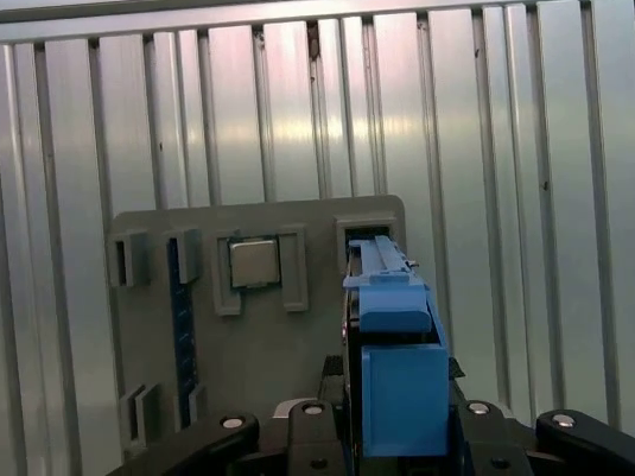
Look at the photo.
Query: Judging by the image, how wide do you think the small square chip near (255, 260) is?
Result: 3.2 cm
